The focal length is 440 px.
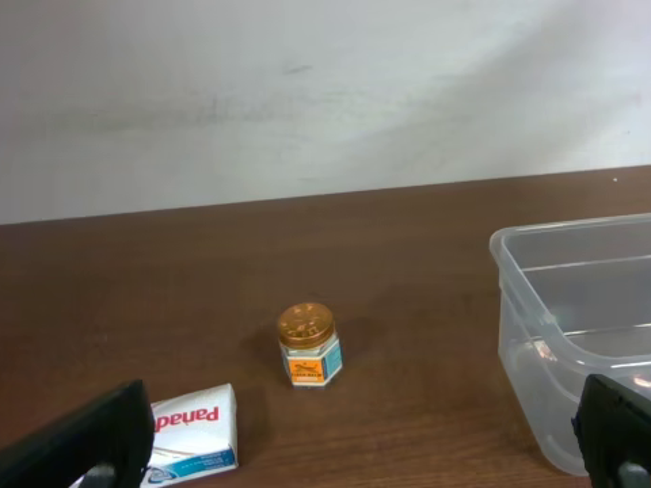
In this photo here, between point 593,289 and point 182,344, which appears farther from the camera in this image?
point 182,344

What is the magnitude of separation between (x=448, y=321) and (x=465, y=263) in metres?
0.093

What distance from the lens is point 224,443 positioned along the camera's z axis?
0.851ft

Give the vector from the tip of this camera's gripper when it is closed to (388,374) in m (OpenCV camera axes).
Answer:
(0.038, 0.062, 0.225)

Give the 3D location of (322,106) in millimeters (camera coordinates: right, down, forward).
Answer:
(-3, -177, 572)

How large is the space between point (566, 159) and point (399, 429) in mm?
494

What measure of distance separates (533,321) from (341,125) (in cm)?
42.6

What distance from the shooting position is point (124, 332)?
1.331 feet

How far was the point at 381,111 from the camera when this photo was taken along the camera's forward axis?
0.572 meters

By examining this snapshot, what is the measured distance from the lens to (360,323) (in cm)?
37.4

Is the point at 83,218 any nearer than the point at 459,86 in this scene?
No

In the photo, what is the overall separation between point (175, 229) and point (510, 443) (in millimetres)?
463

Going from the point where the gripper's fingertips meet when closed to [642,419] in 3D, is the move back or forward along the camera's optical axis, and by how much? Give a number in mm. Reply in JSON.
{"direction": "back", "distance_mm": 26}

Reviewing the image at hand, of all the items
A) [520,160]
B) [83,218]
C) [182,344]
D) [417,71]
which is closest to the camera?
[182,344]

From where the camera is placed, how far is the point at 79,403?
33.9 centimetres

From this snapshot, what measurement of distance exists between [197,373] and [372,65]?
1.344ft

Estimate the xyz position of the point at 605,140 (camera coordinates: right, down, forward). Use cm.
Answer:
(39.3, -14.6, 57.9)

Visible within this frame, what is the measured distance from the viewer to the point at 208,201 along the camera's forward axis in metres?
0.638

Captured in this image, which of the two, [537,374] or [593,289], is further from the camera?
[593,289]

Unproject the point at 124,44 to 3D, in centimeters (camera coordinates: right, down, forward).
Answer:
(-23.8, -23.8, 54.7)

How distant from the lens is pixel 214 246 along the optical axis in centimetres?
52.9

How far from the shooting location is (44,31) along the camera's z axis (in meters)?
0.545

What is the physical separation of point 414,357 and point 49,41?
0.553 m

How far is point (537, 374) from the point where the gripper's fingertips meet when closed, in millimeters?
183

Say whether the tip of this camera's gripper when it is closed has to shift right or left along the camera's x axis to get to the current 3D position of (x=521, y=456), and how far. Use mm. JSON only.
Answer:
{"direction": "right", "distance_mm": 107}

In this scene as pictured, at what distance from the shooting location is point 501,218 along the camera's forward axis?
50.2 cm

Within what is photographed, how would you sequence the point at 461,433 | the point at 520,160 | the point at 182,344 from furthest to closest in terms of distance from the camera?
the point at 520,160 > the point at 182,344 > the point at 461,433
